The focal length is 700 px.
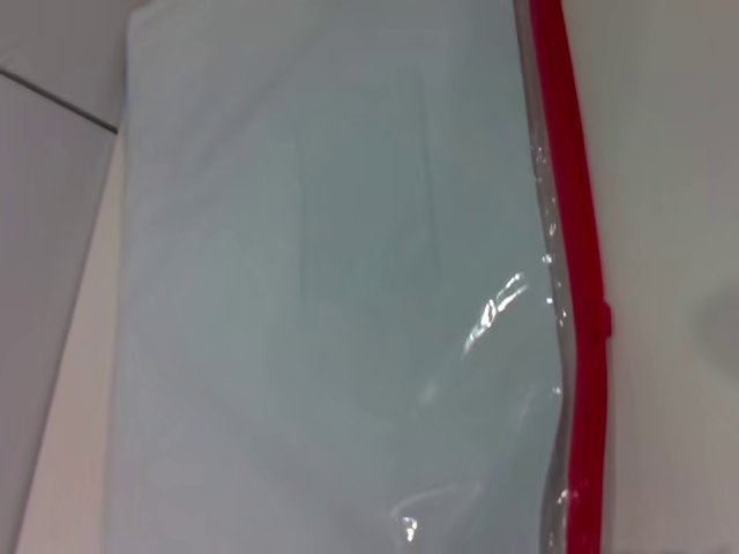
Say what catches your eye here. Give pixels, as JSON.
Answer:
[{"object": "zipper", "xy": [583, 300]}]

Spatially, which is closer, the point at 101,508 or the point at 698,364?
the point at 698,364

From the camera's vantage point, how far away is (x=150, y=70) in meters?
0.405

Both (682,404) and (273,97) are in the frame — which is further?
(273,97)

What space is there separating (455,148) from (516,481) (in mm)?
129

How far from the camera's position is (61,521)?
1.131ft

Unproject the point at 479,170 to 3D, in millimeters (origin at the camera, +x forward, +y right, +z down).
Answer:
(269, 45, -42)

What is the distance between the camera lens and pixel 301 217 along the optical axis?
0.313 m

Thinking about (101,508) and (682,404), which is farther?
(101,508)

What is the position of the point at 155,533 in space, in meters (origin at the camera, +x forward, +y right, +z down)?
(0.305, -0.088, 0.109)

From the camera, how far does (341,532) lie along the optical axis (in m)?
0.252

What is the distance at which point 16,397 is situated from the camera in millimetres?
357

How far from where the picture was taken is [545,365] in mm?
231

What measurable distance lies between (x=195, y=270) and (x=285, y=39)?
4.87 inches

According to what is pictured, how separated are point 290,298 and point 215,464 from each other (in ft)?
0.251

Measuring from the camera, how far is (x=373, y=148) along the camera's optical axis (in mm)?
303

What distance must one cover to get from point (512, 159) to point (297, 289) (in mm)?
104

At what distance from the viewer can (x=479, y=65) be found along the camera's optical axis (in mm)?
289
